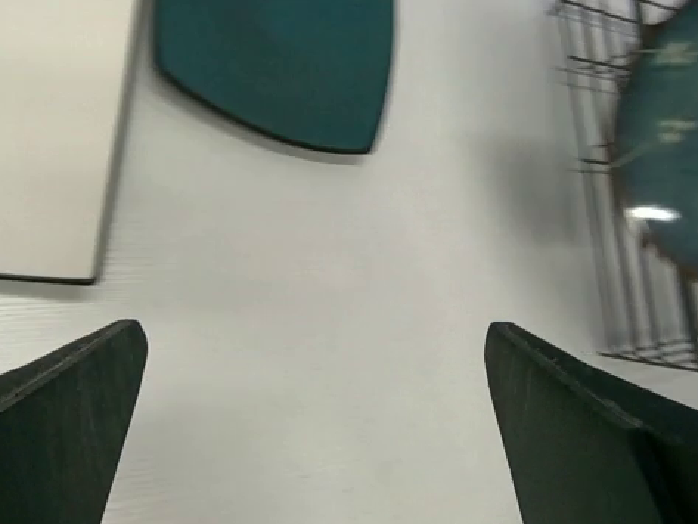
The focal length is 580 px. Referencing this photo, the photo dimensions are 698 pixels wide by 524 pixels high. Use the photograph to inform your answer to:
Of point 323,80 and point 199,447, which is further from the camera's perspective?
point 323,80

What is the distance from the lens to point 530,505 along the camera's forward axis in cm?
11.8

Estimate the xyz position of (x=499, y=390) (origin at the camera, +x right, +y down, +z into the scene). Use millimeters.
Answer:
(36, 31, 140)

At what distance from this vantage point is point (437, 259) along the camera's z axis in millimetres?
480

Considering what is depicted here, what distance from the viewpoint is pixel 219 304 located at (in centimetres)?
37.7

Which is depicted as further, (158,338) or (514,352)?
(158,338)

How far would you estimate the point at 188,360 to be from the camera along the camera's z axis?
361 millimetres

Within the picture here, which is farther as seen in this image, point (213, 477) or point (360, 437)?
point (360, 437)

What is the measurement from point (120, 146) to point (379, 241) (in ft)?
0.657

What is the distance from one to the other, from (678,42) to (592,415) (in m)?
0.361

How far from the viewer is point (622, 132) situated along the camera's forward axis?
0.379 m

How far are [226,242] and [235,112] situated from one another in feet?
0.282

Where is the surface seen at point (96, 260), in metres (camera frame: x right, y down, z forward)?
(-0.134, -0.001, 0.303)

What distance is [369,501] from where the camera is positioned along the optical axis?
0.414m

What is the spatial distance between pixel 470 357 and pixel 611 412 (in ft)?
1.330

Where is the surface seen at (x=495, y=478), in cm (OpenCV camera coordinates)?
(12.1, 18.0, 47.8)

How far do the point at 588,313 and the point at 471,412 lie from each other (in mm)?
179

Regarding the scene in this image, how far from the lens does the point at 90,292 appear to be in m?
0.337

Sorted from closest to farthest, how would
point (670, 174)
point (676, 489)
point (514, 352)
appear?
point (676, 489) < point (514, 352) < point (670, 174)

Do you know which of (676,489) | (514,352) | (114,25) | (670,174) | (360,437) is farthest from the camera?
(360,437)

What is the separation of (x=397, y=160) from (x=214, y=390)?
9.18 inches

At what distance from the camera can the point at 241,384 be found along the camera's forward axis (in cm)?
37.7

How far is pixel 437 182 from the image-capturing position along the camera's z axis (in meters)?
0.492
